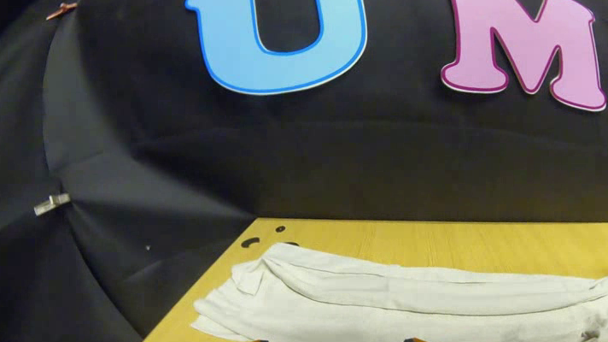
Measured from the camera, the spot at 190,172 is 24.4 inches away.
The depth of the trousers seen at 439,313 is 11.7 inches.
The spot at 357,306 is at a depth of 13.7 inches.
Of the spot at 289,120 and the spot at 484,116, nearest the camera position is the spot at 484,116.
